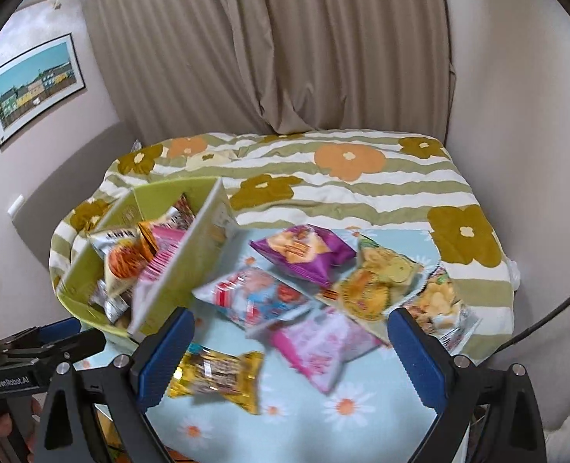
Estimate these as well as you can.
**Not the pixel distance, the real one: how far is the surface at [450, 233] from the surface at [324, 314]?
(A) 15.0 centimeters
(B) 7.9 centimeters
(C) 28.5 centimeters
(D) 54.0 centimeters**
(D)

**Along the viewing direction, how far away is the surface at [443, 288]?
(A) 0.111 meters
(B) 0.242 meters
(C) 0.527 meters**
(B)

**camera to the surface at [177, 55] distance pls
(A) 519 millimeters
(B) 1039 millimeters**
(B)

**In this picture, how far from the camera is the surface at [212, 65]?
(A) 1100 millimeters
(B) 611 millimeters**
(A)

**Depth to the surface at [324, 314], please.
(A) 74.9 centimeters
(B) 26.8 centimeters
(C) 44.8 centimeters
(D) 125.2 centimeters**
(B)

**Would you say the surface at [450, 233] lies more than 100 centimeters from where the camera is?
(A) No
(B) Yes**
(A)

